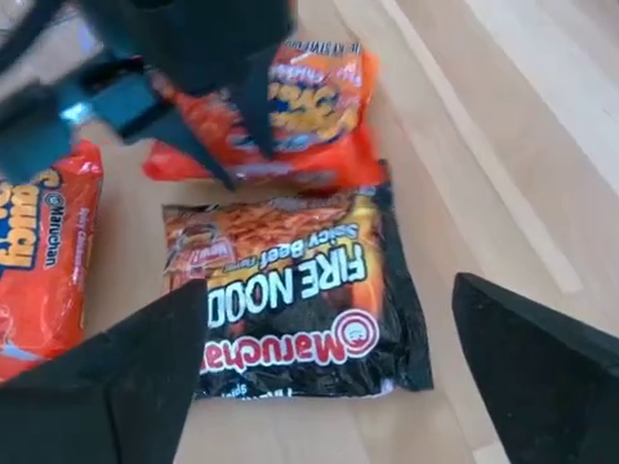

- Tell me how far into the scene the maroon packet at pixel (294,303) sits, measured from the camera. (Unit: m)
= 0.202
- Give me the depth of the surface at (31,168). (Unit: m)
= 0.156
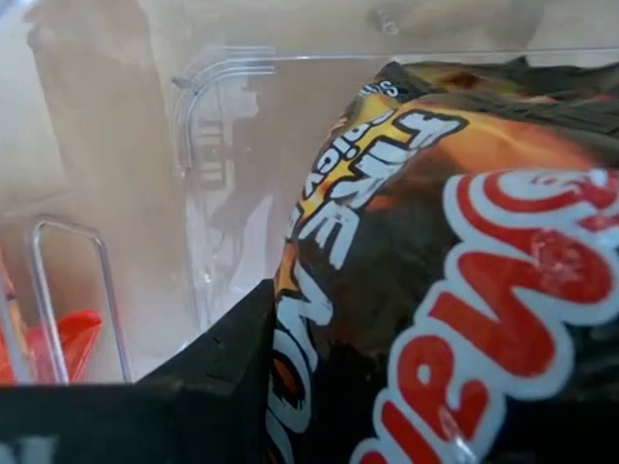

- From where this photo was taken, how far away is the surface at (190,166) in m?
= 0.171
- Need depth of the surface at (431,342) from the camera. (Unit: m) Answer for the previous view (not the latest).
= 0.223
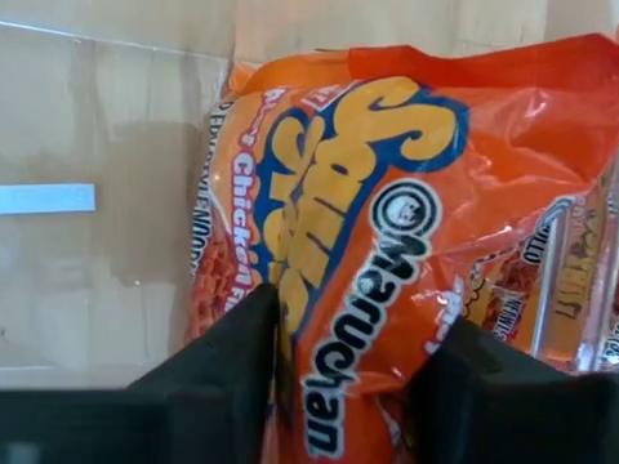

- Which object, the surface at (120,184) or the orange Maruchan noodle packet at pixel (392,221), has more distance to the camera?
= surface at (120,184)
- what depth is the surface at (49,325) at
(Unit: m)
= 0.138
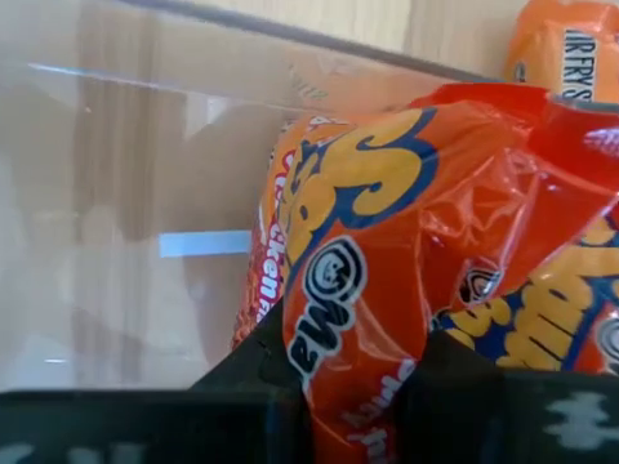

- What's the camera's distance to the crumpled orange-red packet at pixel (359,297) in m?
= 0.065
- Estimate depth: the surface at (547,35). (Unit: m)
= 0.171
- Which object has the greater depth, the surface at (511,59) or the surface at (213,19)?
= surface at (511,59)
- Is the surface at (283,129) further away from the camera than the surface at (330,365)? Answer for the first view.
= yes
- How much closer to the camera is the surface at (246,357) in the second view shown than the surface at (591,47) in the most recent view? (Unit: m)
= 0.106
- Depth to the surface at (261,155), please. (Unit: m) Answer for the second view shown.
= 0.171
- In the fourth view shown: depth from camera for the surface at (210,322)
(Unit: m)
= 0.165
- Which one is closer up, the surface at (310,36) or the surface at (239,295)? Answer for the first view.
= surface at (239,295)
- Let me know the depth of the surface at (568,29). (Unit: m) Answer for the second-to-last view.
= 0.194
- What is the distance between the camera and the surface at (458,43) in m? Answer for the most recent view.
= 0.175
